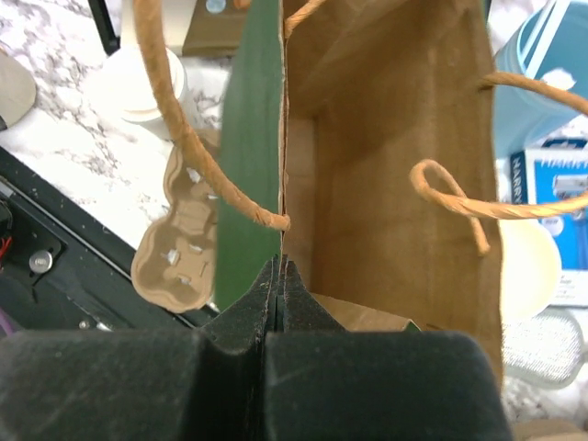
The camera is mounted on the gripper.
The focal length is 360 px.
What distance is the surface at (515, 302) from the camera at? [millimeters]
280 millimeters
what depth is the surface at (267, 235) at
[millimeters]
151 millimeters
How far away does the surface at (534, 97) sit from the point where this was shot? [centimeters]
33 centimeters
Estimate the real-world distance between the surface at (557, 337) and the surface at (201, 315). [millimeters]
432 millimeters
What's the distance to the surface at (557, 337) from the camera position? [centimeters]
42 centimeters
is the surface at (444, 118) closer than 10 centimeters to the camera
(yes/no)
no
